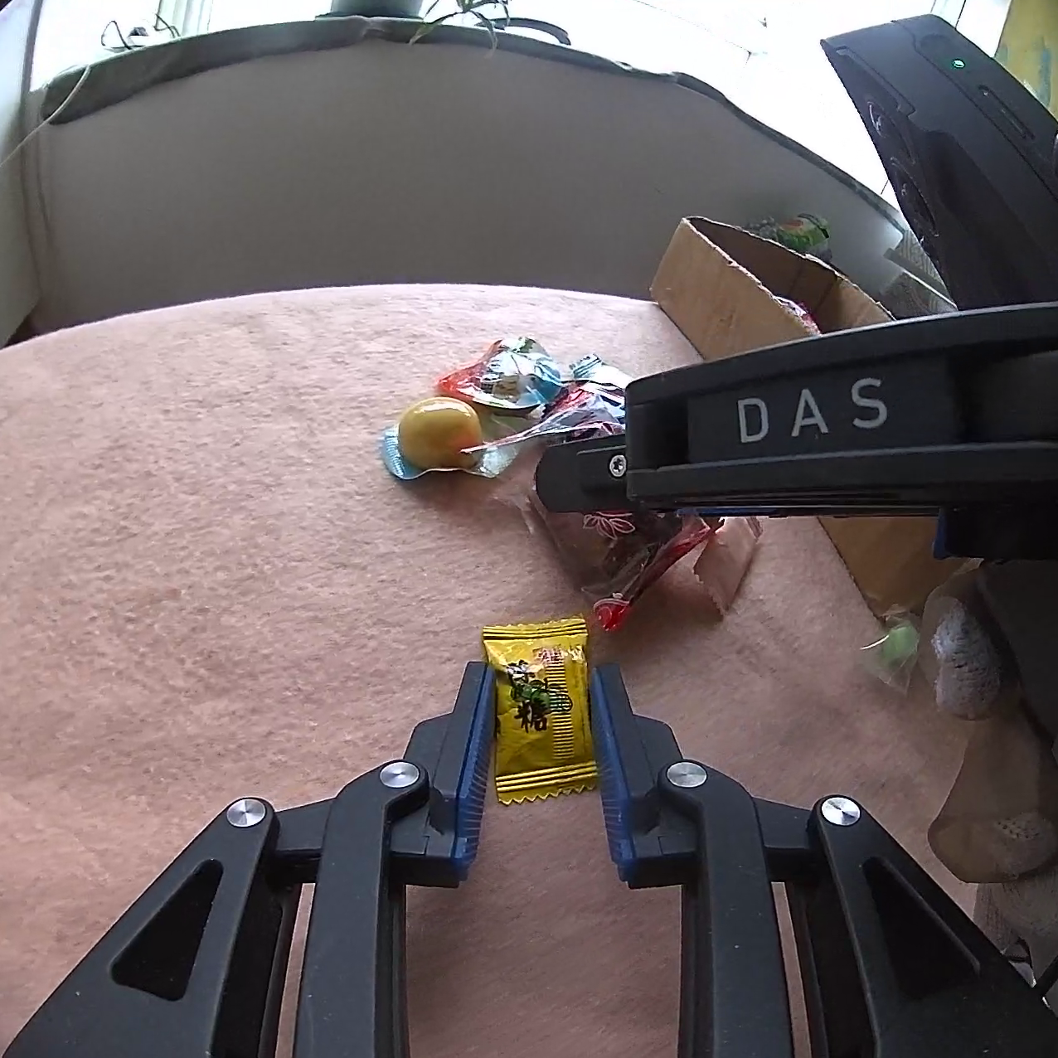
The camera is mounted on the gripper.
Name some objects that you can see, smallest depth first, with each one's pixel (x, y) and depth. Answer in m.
- red clear candy wrapper: [613, 558], 0.149 m
- yellow round candy: [434, 432], 0.157 m

